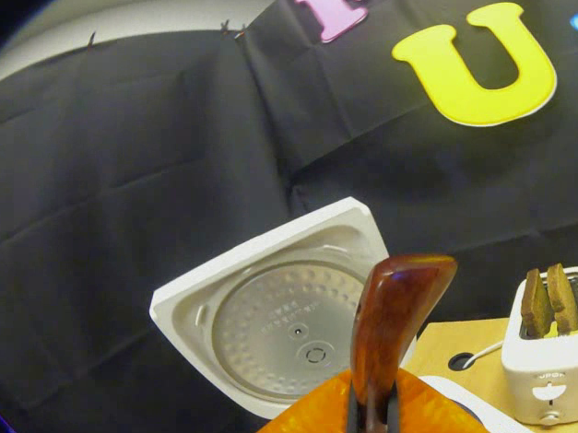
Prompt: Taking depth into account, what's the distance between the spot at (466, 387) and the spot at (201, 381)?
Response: 782 mm.

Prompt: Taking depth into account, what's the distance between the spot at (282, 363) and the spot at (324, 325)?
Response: 68 mm.

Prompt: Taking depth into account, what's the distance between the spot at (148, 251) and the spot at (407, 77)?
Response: 825 mm.

